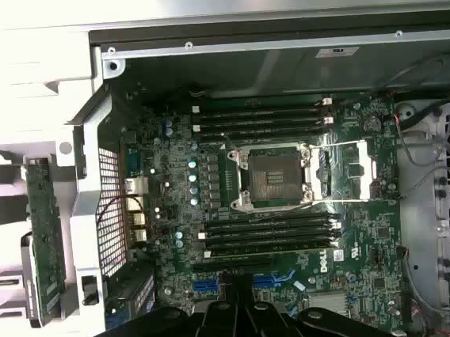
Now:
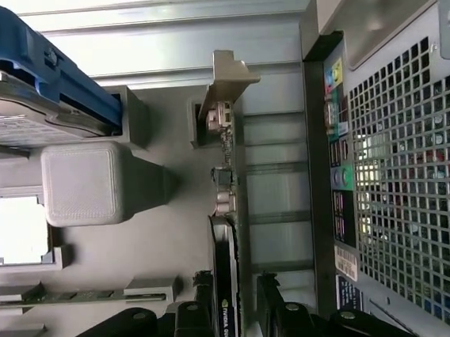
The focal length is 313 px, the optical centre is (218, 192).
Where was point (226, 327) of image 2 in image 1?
[30, 296]
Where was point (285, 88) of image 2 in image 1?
hidden
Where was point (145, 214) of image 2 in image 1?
[12, 227]
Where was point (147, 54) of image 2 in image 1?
[14, 118]
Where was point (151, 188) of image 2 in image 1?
out of view
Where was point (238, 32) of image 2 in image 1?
hidden
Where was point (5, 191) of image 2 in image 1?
out of view
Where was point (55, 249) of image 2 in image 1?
out of view
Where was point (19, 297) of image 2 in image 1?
out of view
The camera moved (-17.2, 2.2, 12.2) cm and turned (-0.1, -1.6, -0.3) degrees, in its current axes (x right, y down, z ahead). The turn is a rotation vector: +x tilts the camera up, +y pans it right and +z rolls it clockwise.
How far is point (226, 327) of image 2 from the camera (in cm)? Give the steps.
In image 1: (30, 296)
Lens distortion: small
With the camera's turn undone = (30, 296) rotated by (0.1, 1.6, 0.3) degrees = (41, 293)
Shift in x = 41 - 226 = -185 px
Pixels from centre = 41 - 218 = -177 px
Depth = (focal length · move right - pixels from centre · move ahead) / shift = (313 · (-17.2) - (-177) · 12.2) / (-185) = (-5383.6 - (-2159.4)) / (-185) = -3224.2 / (-185) = 17.4 cm
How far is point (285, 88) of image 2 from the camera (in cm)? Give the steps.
In image 1: hidden, so can't triangulate
Depth by eye ≈ 24.4 cm
